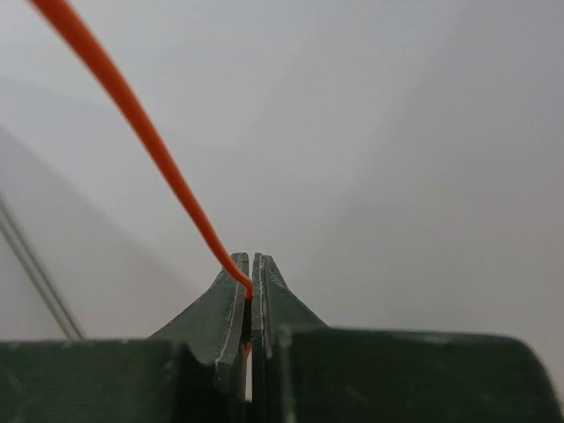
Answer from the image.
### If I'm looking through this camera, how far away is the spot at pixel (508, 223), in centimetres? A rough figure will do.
~50 centimetres.

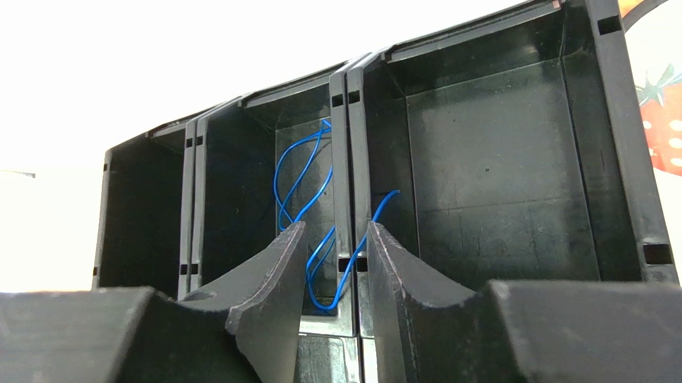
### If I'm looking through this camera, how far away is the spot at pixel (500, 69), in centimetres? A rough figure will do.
~22 centimetres.

